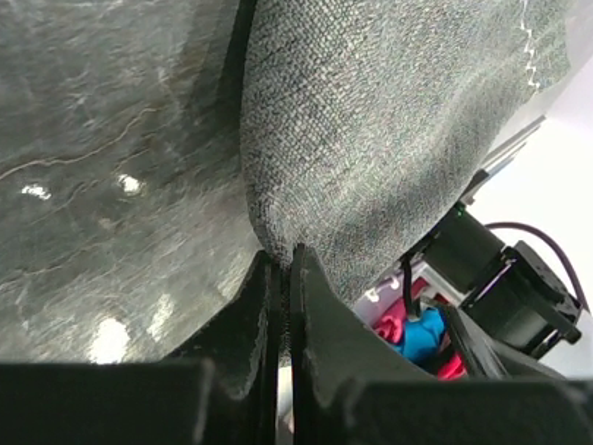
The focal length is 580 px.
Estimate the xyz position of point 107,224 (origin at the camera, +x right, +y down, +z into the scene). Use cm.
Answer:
(-4.1, 0.0, 12.6)

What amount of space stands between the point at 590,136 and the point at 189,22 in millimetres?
730

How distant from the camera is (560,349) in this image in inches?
18.89

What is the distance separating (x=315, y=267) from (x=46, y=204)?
0.055 m

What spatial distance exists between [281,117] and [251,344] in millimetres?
57

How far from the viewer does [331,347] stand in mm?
82

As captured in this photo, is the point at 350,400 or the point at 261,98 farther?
the point at 261,98

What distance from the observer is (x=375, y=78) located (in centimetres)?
14.7

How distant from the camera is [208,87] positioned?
0.115 meters

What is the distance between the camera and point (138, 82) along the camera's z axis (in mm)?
98

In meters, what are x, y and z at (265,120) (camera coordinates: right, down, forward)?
(-0.007, -0.022, 0.124)

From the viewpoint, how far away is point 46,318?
0.447 feet

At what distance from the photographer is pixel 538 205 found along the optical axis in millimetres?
790

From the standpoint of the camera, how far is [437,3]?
0.504ft

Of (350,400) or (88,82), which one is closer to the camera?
(350,400)

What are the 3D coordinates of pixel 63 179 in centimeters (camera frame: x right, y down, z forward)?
(-4.2, -0.8, 10.2)

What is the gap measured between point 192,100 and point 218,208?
0.180 ft

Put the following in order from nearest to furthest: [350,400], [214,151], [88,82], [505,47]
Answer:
1. [350,400]
2. [88,82]
3. [214,151]
4. [505,47]

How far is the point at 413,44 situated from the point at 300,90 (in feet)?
0.169

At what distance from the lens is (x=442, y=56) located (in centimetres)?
18.1

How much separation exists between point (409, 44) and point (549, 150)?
0.669m

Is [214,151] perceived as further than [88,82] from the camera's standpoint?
Yes

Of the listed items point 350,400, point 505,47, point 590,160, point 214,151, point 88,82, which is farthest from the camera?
point 590,160
